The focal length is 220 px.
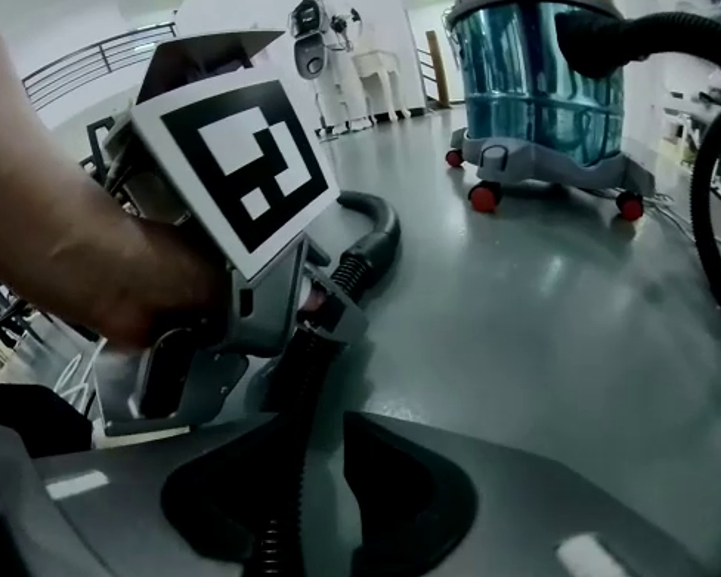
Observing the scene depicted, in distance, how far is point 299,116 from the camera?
0.097m

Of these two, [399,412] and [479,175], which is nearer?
[399,412]

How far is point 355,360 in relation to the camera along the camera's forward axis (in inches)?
7.63

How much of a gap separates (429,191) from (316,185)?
0.409m

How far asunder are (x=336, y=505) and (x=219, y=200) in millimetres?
187

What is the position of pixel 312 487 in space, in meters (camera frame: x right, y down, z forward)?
(-0.028, 0.139, 0.121)

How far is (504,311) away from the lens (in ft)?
0.663

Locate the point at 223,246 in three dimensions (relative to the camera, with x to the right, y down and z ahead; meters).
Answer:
(-0.054, -0.018, 0.078)

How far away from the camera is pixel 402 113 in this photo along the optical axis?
7.484 ft

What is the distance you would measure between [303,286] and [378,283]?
0.146 metres

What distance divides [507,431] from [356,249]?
0.689ft

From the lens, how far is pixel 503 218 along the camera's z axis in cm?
32.5

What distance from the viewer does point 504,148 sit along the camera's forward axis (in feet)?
0.932

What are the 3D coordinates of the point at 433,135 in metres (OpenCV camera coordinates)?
(0.395, -0.777, 1.035)

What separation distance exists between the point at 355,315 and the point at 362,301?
8.9cm

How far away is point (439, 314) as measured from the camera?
21.5 cm

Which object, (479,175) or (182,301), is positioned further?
(479,175)

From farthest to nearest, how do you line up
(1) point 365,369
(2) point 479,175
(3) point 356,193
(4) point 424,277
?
1. (3) point 356,193
2. (2) point 479,175
3. (4) point 424,277
4. (1) point 365,369

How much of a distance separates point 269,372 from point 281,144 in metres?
0.187

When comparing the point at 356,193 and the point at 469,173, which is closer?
the point at 356,193

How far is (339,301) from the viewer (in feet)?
0.480

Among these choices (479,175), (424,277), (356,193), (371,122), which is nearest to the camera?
(424,277)

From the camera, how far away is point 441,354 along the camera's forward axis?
0.183 meters
